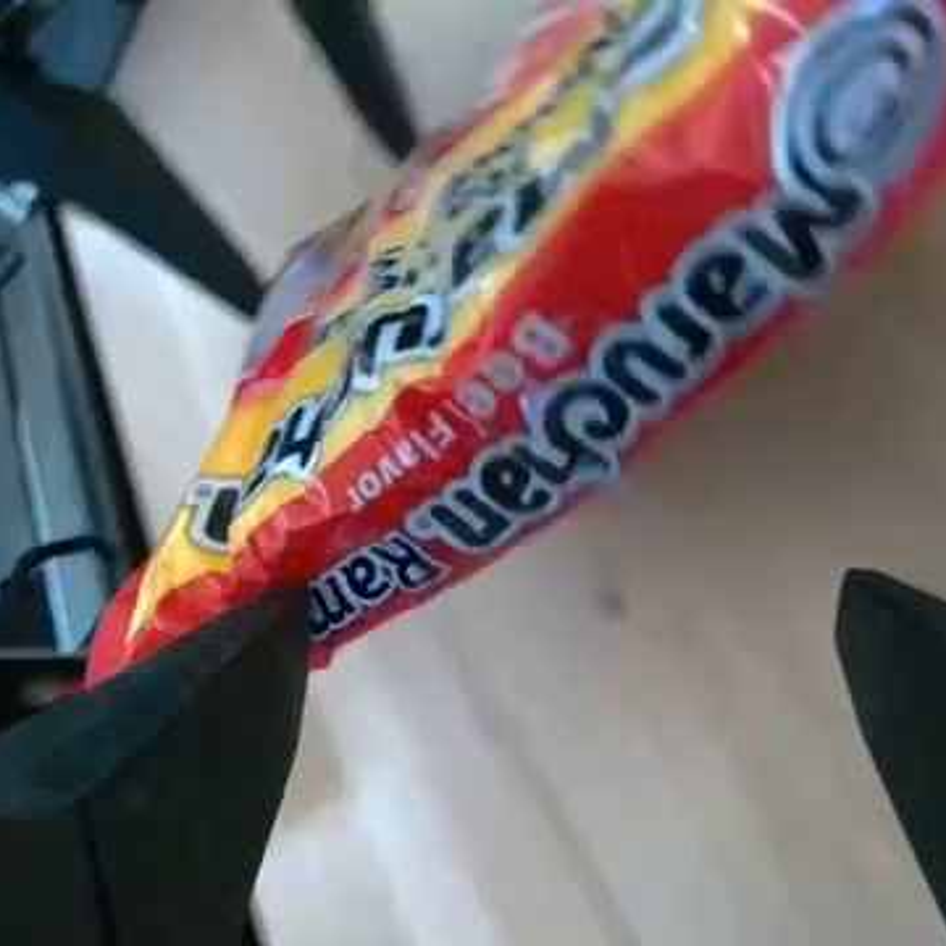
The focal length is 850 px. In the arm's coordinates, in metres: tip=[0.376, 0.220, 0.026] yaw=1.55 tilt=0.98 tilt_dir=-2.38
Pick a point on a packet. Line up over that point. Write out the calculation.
Packet: pixel (708, 145)
Where the gripper would land: (716, 633)
Error right in the picture: about 0.040 m
Error up in the picture: about 0.034 m
Picture right, in the arm's axes = (cos(yaw), sin(yaw)) = (cos(1.55), sin(1.55)) = (0.021, 1.000)
Picture up, in the arm's axes = (-sin(yaw), cos(yaw)) = (-1.000, 0.021)
Move = error right * picture right + error up * picture up = 0.040 * (0.021, 1.000) + 0.034 * (-1.000, 0.021) = (-0.033, 0.041) m
Goal = tip + move = (0.376, 0.220) + (-0.033, 0.041) = (0.343, 0.261) m
Distance to move = sqrt((-0.033)^2 + 0.041^2) = 0.053 m
Lined up before moving (within 0.02 m)? 0.053 >= 0.02, so no
